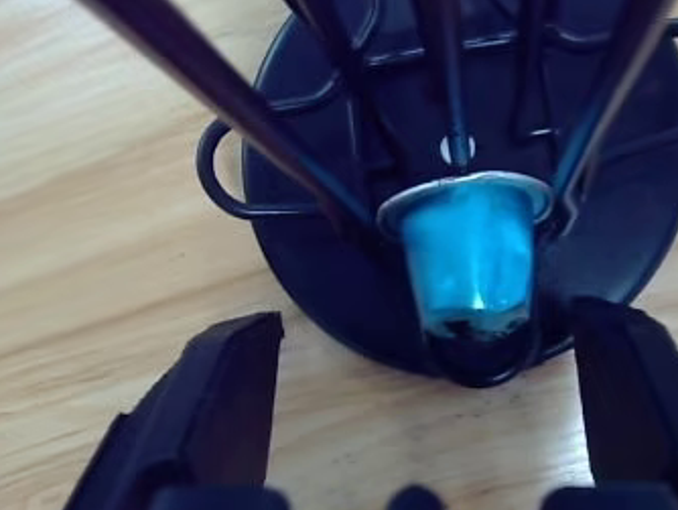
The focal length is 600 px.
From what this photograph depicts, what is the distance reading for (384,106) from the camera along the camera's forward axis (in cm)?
15.4

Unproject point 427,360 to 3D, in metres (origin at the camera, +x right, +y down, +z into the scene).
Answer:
(0.022, 0.026, 0.147)

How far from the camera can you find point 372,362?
0.513 ft

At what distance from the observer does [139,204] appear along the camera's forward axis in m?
0.178

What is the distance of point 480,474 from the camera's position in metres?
0.145

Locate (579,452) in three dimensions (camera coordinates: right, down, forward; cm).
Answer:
(6.0, 4.9, 14.0)

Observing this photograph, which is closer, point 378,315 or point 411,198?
point 411,198

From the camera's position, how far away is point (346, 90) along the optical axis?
0.152 meters

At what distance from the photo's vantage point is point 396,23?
155 millimetres

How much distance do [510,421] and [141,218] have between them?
11.4 centimetres

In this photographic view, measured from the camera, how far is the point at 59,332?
7.04 inches

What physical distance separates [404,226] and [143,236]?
86 millimetres

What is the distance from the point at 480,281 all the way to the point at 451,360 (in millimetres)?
18

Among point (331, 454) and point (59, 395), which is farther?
point (59, 395)

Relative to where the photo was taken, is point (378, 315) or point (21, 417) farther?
point (21, 417)

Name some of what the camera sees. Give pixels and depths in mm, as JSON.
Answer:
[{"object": "blue capsule", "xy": [465, 263], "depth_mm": 113}]

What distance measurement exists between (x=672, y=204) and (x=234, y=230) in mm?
112

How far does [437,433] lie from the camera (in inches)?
5.87
